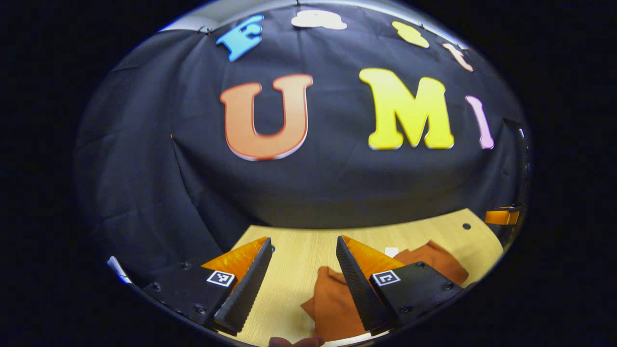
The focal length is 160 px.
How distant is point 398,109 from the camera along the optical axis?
346 millimetres

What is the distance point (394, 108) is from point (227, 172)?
569mm

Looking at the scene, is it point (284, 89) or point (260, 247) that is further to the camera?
point (284, 89)

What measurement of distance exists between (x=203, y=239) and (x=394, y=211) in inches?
31.88

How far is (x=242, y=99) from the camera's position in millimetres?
397

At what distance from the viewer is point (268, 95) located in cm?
38.7

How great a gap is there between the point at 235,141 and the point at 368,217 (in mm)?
505

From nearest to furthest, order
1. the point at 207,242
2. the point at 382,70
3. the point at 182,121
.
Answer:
the point at 382,70 < the point at 182,121 < the point at 207,242

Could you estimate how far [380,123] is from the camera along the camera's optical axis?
14.48 inches

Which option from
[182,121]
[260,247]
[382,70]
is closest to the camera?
[260,247]

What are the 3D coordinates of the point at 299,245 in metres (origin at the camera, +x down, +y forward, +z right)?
(0.268, 0.475, -0.025)

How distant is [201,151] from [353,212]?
1.864 ft

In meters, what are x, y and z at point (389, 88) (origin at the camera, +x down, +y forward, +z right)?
(-0.286, 0.331, 0.239)

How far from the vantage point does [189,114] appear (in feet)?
1.351

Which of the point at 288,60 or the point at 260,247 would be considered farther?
the point at 288,60

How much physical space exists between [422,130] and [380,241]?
1.415ft

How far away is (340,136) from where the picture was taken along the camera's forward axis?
39.6 centimetres

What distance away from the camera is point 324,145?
16.09 inches

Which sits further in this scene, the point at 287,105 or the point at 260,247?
the point at 287,105

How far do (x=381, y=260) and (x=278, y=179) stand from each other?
0.400 m

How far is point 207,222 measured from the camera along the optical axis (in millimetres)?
566

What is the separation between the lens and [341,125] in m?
0.387

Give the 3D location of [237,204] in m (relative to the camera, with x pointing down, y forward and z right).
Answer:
(0.119, 0.508, -0.250)
